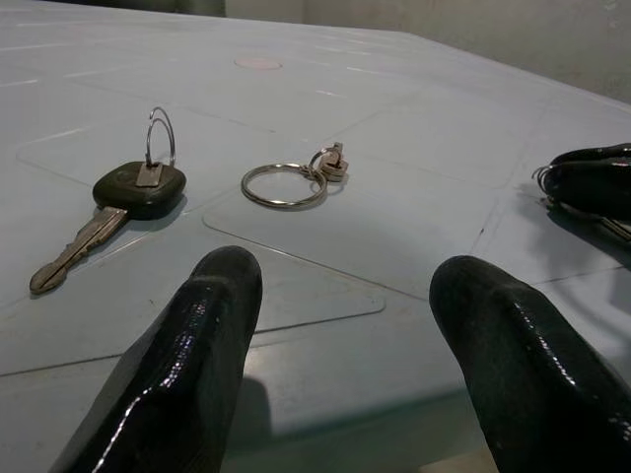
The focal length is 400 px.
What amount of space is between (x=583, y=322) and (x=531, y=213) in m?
0.087

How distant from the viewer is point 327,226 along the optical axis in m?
0.195

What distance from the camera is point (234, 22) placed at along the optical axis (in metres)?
0.743

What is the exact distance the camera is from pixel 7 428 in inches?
3.95

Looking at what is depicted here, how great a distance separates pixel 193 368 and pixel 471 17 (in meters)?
1.040

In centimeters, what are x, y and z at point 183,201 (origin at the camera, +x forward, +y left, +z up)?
(20.0, 6.8, 1.7)

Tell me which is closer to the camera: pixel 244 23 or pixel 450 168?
pixel 450 168

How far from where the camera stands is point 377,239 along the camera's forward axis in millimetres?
190

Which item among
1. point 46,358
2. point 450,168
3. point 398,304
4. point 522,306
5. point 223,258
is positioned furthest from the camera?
point 450,168

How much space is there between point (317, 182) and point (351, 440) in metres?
0.146

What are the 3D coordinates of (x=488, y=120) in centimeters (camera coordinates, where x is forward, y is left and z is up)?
(37.9, -16.1, 11.0)

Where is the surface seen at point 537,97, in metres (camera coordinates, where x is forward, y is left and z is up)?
(0.491, -0.270, 0.172)

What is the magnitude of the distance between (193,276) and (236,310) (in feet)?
0.045

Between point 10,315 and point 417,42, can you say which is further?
point 417,42

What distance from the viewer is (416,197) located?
0.230 m

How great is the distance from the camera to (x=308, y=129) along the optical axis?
0.302m

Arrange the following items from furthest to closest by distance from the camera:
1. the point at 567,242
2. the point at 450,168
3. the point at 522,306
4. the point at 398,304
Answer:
1. the point at 450,168
2. the point at 567,242
3. the point at 398,304
4. the point at 522,306

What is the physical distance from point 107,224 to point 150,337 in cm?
12.6

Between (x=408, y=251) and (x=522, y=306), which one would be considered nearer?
(x=522, y=306)

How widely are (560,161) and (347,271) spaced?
0.525 feet

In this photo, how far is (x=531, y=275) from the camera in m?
0.181

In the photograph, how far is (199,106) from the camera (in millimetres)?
322

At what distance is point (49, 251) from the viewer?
0.519 ft
